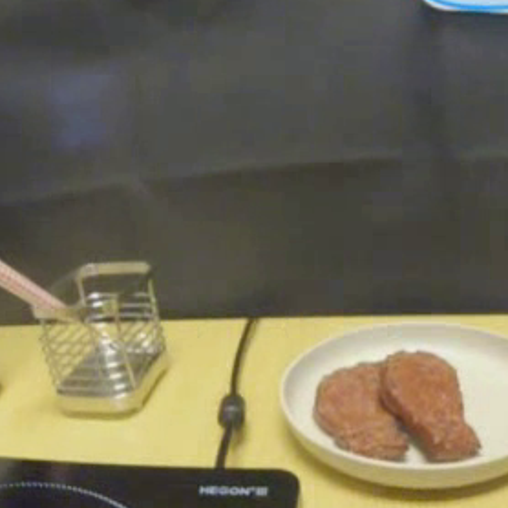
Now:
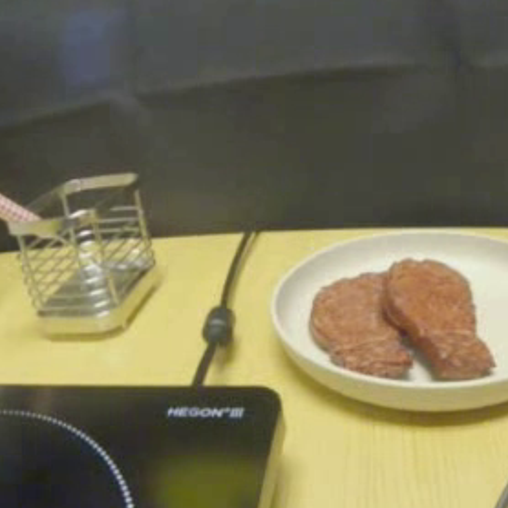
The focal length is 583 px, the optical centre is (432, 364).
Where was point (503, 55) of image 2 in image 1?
[485, 149]
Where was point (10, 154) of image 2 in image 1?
[22, 226]
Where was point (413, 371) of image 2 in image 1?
[409, 454]
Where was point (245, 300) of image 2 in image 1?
[253, 386]
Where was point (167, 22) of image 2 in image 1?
[173, 112]
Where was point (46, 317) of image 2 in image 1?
[65, 394]
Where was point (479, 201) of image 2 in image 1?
[463, 287]
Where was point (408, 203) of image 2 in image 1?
[397, 289]
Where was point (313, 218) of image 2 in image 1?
[311, 301]
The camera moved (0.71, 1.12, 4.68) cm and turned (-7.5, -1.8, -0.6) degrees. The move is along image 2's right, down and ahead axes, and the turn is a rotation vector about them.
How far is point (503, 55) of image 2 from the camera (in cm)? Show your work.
Same point in image 1: (485, 149)
Lens distortion: too large to triangulate
Depth ≈ 51.1 cm
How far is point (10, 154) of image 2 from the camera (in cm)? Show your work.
Same point in image 1: (22, 226)
Lens distortion: too large to triangulate
Depth ≈ 49.8 cm
